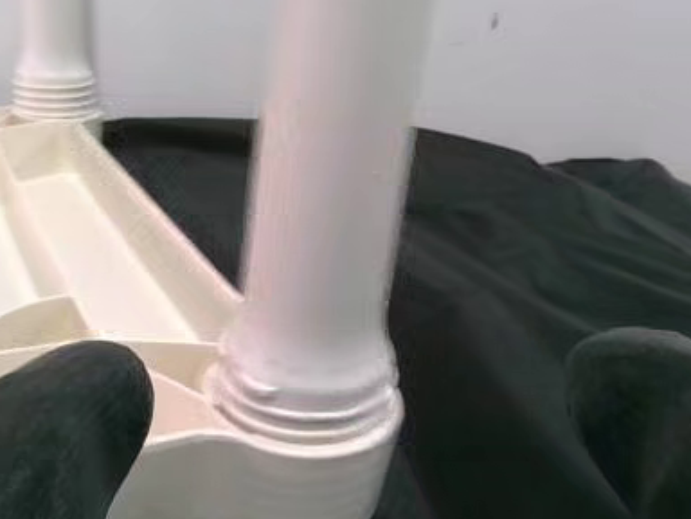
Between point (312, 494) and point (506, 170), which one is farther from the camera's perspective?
point (506, 170)

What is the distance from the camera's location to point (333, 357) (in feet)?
0.582

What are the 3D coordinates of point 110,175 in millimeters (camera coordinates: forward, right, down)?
(351, -115, -41)

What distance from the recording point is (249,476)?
0.168 metres

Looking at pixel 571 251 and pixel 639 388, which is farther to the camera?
pixel 571 251

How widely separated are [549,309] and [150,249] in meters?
0.168

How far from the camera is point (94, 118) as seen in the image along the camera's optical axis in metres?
0.437

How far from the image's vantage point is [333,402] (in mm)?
176

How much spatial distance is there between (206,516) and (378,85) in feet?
0.355

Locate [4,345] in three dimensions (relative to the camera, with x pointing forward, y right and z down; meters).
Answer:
(0.186, -0.091, 0.023)

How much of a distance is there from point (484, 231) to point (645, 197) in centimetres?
15.4

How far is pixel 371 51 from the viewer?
0.150 m

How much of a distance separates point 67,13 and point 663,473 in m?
0.428

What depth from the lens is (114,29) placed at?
429 millimetres

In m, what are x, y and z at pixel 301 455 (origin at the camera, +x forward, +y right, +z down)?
(0.170, -0.010, 0.046)

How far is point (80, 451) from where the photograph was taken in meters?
0.072

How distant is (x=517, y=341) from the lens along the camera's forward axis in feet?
0.901

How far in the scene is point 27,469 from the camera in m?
0.063

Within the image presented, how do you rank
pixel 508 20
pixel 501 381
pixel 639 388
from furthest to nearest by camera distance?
1. pixel 508 20
2. pixel 501 381
3. pixel 639 388

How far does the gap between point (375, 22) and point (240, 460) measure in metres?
0.102

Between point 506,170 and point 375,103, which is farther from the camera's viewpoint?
point 506,170

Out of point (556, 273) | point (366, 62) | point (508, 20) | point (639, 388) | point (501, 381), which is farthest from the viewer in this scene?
point (508, 20)

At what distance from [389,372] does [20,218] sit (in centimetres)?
19.8
